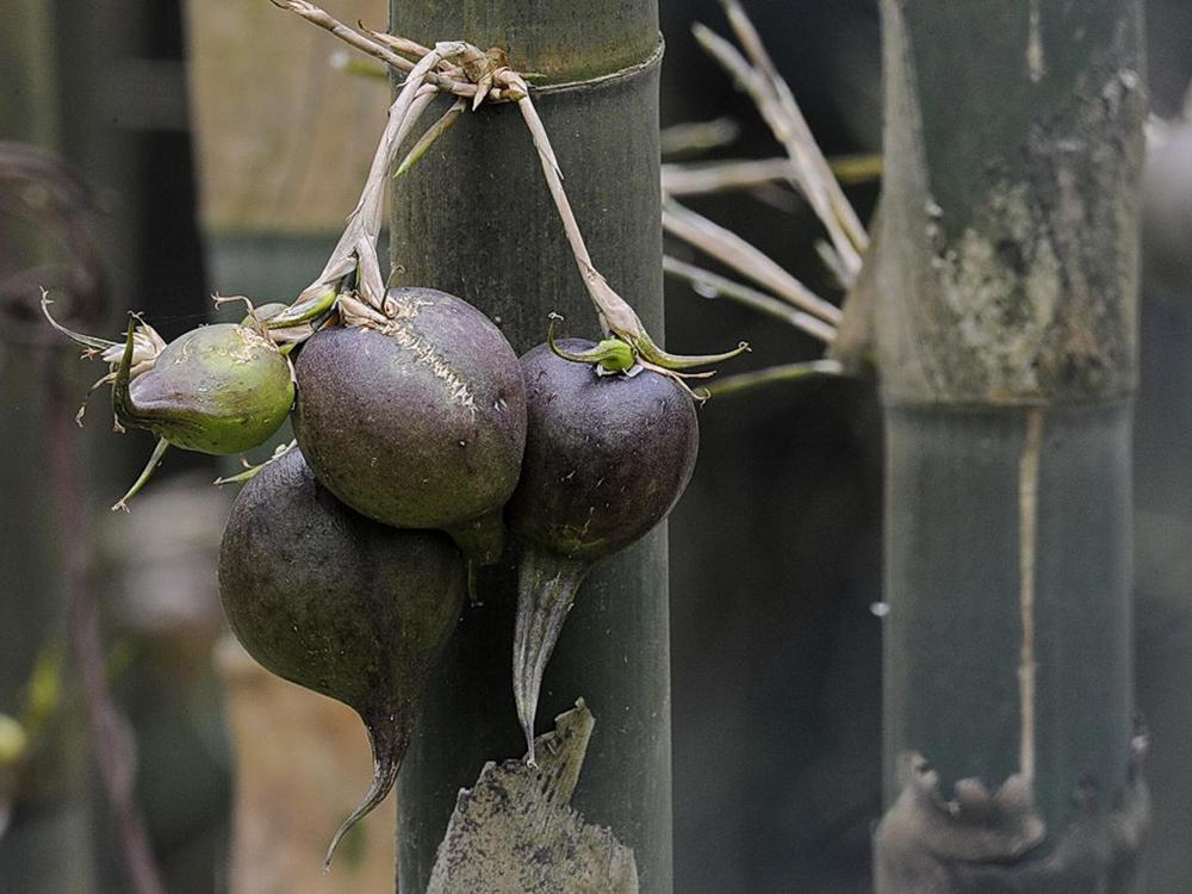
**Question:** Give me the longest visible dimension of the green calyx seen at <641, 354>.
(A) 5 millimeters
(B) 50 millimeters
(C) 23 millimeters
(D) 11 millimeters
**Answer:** (B) 50 millimeters

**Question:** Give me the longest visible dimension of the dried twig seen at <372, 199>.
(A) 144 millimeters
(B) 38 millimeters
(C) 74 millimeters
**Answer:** (C) 74 millimeters

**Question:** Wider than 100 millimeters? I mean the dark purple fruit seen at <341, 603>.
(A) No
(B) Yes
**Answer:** (A) No

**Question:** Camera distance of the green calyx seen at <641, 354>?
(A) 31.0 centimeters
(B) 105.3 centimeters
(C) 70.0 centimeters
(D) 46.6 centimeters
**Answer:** (C) 70.0 centimeters

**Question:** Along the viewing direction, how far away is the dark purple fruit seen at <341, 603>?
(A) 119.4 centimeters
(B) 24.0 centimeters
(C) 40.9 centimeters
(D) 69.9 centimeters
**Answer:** (D) 69.9 centimeters

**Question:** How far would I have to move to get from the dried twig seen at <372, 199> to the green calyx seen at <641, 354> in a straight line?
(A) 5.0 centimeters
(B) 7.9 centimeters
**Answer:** (B) 7.9 centimeters

